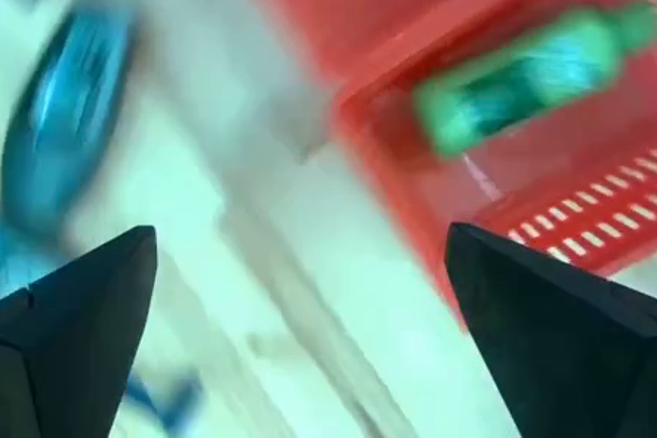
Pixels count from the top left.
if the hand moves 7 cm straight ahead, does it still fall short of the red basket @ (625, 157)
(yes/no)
Yes.
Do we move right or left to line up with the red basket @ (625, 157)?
Right.
